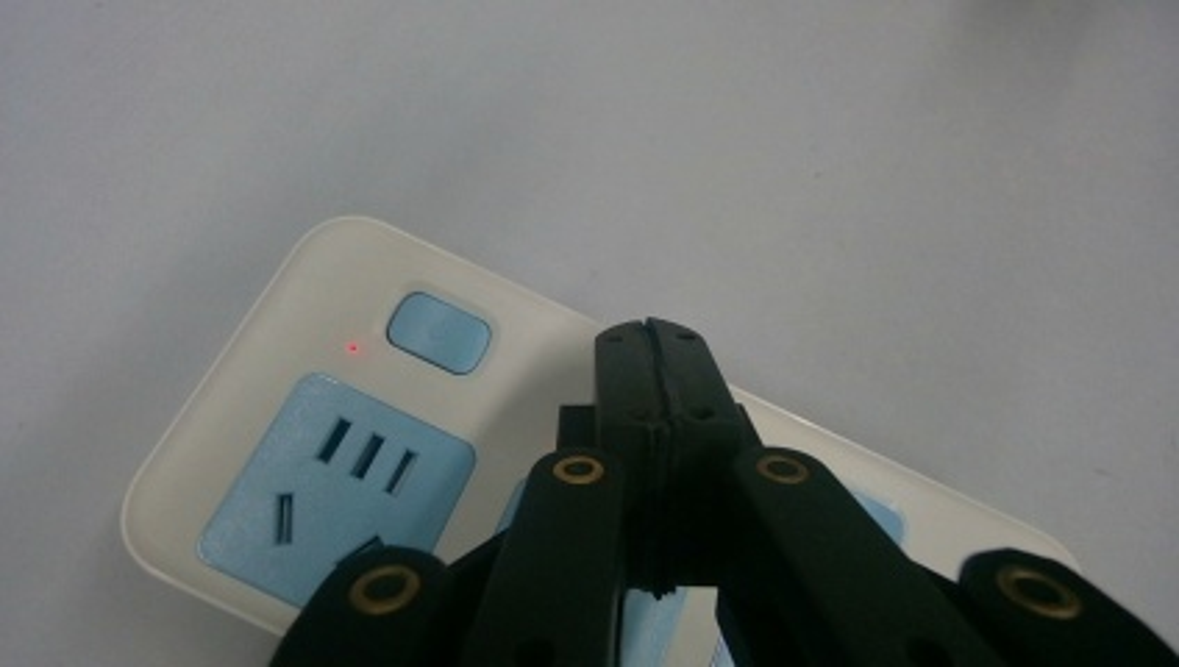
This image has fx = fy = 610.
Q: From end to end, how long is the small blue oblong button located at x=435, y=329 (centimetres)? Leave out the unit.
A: 1.8
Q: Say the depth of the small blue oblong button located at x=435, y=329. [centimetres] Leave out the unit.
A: 11.4
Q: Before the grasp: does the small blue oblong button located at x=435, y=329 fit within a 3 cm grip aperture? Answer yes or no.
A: Yes.
